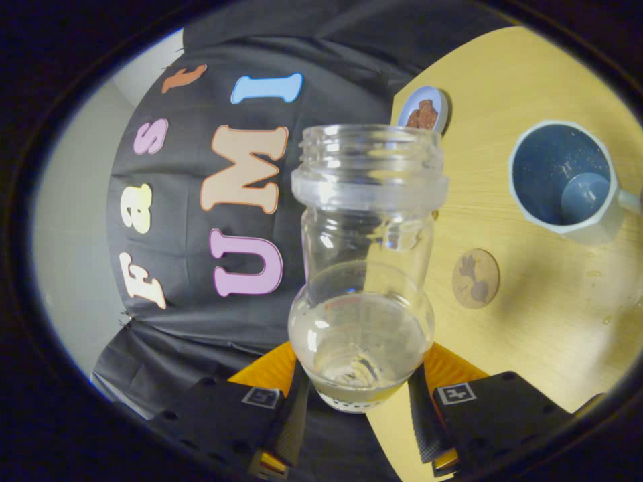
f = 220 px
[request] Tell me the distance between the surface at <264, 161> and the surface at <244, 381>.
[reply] ~78.0 cm.
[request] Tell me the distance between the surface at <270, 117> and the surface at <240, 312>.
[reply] ~90.3 cm.
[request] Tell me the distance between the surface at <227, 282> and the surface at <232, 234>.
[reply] ~22.8 cm.
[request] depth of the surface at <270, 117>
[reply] ~68.7 cm.
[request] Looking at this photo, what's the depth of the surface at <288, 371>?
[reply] ~9.1 cm.
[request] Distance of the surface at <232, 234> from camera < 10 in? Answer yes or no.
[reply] No.
